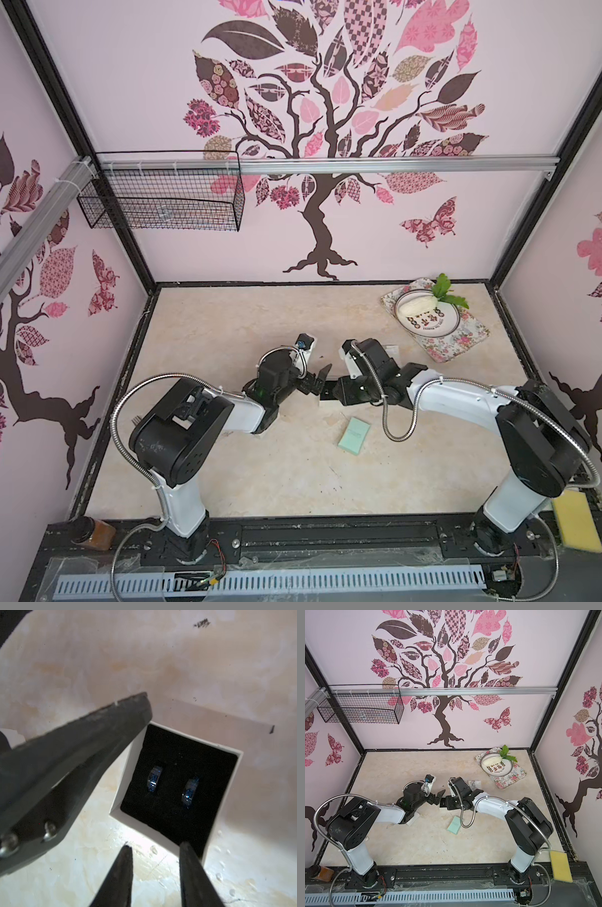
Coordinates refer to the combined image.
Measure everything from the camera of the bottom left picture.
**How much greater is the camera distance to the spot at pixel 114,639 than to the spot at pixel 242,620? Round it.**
approximately 5 cm

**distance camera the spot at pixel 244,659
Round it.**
approximately 14 cm

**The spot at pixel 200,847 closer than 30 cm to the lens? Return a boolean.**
true

